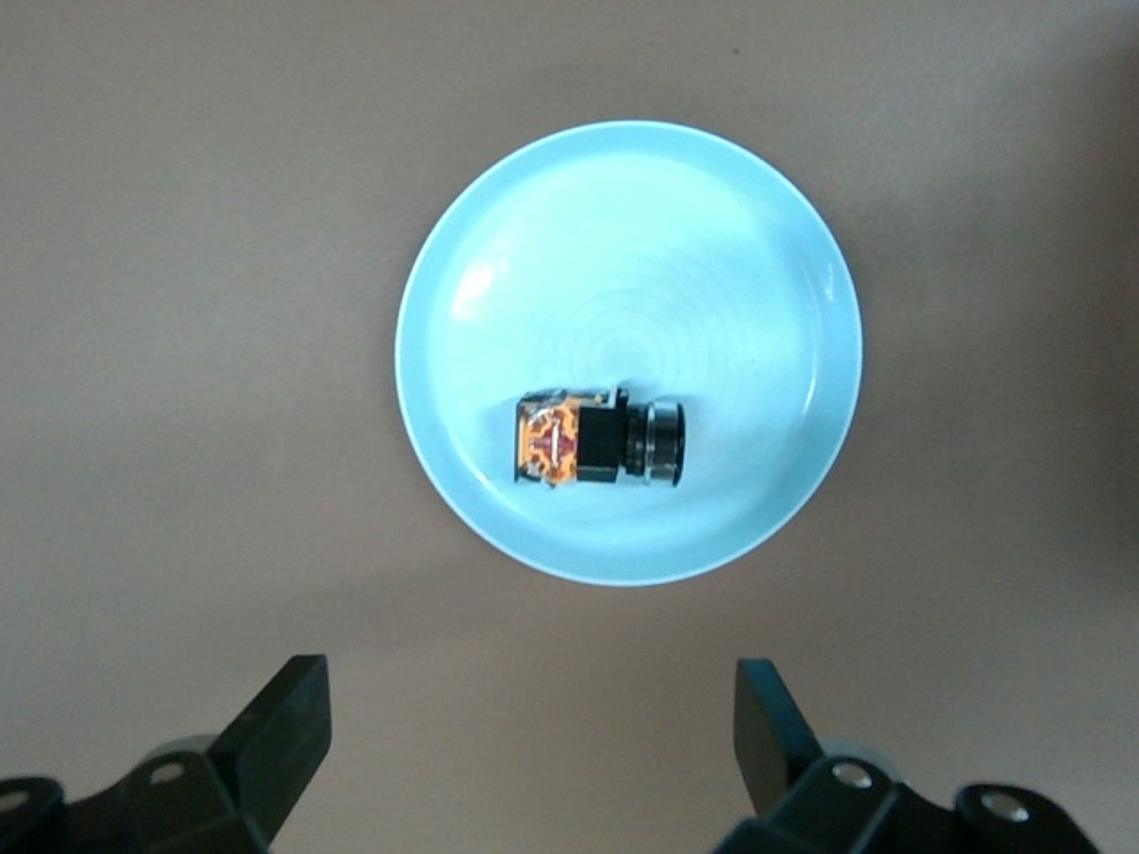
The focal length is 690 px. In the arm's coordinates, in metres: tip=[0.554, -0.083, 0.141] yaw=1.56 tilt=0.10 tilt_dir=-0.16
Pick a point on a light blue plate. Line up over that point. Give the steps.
Light blue plate: at (643, 257)
Where the gripper would land: (556, 516)
Offset right in the picture ≈ 0.039 m
Offset up in the picture ≈ 0.110 m
Picture right, in the arm's axes = (cos(yaw), sin(yaw)) = (cos(1.56), sin(1.56)) = (0.011, 1.000)
Picture up, in the arm's axes = (-sin(yaw), cos(yaw)) = (-1.000, 0.011)
Move = offset right * picture right + offset up * picture up = 0.039 * (0.011, 1.000) + 0.110 * (-1.000, 0.011) = (-0.110, 0.040) m
Target = tip + move = (0.554, -0.083) + (-0.110, 0.040) = (0.444, -0.043) m
Length of the move = sqrt((-0.110)^2 + 0.040^2) = 0.117 m
Lined up already (within 0.02 m)? 0.117 >= 0.02, so no
